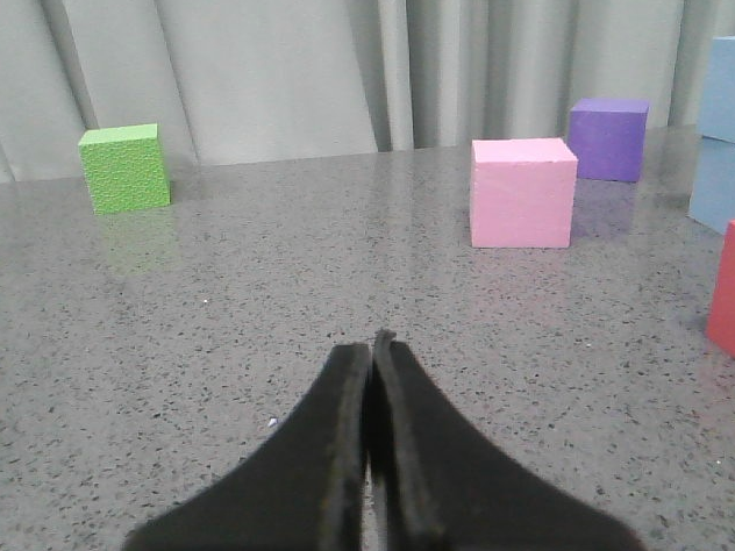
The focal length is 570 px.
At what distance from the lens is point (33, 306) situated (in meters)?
0.340

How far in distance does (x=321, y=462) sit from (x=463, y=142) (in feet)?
2.003

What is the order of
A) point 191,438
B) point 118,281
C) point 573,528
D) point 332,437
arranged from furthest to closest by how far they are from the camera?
point 118,281 → point 191,438 → point 332,437 → point 573,528

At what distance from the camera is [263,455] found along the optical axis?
0.076m

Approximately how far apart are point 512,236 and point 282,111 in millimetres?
326

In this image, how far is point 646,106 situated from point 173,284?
1.329ft

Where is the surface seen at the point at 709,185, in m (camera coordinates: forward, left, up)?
(0.387, -0.233, 0.061)

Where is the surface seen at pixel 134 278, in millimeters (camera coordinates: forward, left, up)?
(367, 149, -2)

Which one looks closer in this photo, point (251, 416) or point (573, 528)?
point (573, 528)

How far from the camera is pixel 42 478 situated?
217mm

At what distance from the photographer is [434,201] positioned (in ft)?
1.545

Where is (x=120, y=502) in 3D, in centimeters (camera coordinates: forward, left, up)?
(20.4, 8.6, -7.9)

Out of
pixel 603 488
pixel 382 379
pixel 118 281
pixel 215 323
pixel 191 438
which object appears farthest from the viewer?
pixel 118 281

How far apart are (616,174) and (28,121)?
56.1 cm

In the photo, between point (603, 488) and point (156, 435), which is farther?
point (156, 435)

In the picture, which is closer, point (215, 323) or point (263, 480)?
point (263, 480)

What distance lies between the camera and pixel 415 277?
34.8cm

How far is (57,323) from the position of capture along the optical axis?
320 mm

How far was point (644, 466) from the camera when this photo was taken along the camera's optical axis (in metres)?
0.206

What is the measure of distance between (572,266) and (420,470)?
30.4cm

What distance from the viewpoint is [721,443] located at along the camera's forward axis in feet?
0.701

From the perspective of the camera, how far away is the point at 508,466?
74 millimetres

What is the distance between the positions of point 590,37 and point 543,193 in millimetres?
379
